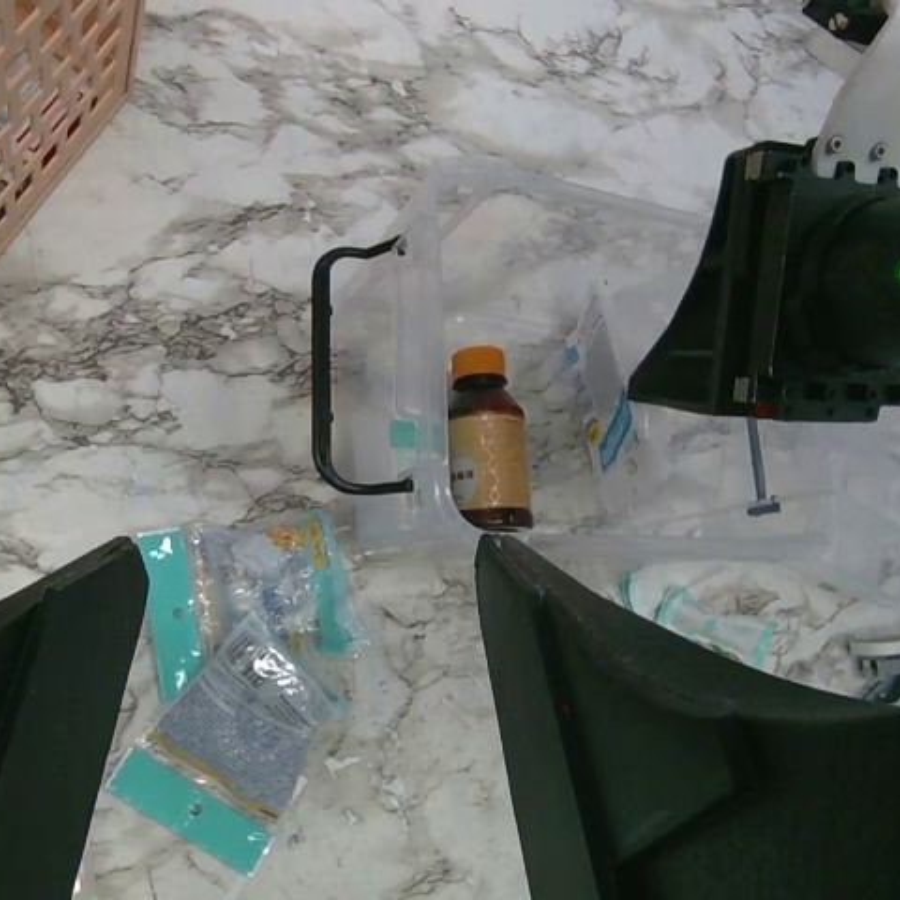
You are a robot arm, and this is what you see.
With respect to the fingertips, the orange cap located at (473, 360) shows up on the right side of the frame.
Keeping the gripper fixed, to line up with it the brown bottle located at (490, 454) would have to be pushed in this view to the left.
